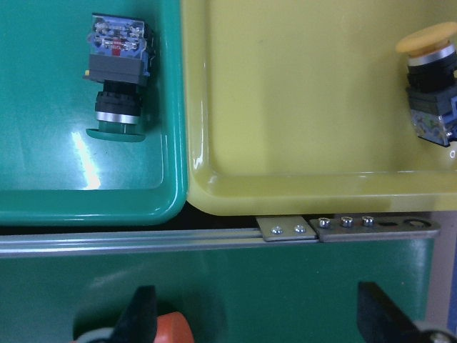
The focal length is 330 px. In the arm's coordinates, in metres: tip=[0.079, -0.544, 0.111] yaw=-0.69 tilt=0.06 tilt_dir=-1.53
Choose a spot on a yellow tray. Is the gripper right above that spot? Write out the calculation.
Yellow tray: at (300, 128)
Going straight down, the gripper lands at: (246, 254)
Gap right in the picture ≈ 0.048 m
Gap up in the picture ≈ 0.074 m
Picture right, in the arm's axes = (cos(yaw), sin(yaw)) = (cos(-0.69), sin(-0.69)) = (0.771, -0.637)
Picture up, in the arm's axes = (-sin(yaw), cos(yaw)) = (0.637, 0.771)
Move = gap right × picture right + gap up × picture up = 0.048 × (0.771, -0.637) + 0.074 × (0.637, 0.771) = (0.084, 0.026) m
New position = tip + move = (0.079, -0.544) + (0.084, 0.026) = (0.163, -0.518) m
Distance to move = √(0.084² + 0.026²) = 0.088 m
Lined up (within 0.02 m)? 0.088 ≥ 0.02, so no
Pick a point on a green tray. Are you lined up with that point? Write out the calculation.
Green tray: at (64, 176)
Going straight down, the gripper lands at: (246, 254)
Gap right in the picture ≈ -0.134 m
Gap up in the picture ≈ 0.041 m
Picture right, in the arm's axes = (cos(yaw), sin(yaw)) = (cos(-0.69), sin(-0.69)) = (0.771, -0.637)
Picture up, in the arm's axes = (-sin(yaw), cos(yaw)) = (0.637, 0.771)
Move = gap right × picture right + gap up × picture up = -0.134 × (0.771, -0.637) + 0.041 × (0.637, 0.771) = (-0.077, 0.117) m
New position = tip + move = (0.079, -0.544) + (-0.077, 0.117) = (0.002, -0.427) m
Distance to move = √((-0.077)² + 0.117²) = 0.140 m
Lined up (within 0.02 m)? 0.140 ≥ 0.02, so no
